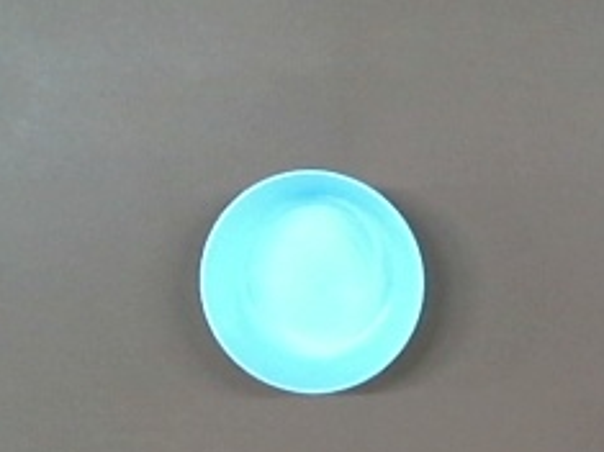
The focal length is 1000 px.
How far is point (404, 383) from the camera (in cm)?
58.1
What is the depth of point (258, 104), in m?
0.557
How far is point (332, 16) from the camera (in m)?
0.550
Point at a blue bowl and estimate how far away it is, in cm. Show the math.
Pixel: (314, 273)
Opposite edges: (312, 170), (312, 394)
Span in pixels = 394 - 170 = 224 px
Real span ≈ 12.2 cm
Depth = focal length * real span / span in pixels = 1000 * 12.2 / 224 = 54.5 cm
